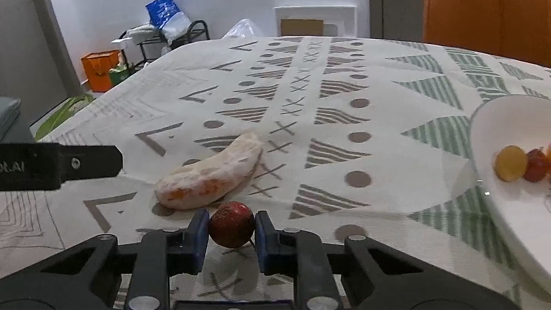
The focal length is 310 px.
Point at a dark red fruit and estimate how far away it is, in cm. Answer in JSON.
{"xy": [230, 228], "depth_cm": 12.4}
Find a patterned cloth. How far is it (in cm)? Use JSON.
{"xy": [362, 126], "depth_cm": 23.5}
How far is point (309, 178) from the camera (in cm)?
20.3
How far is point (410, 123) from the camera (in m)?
0.224
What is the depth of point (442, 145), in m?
0.196
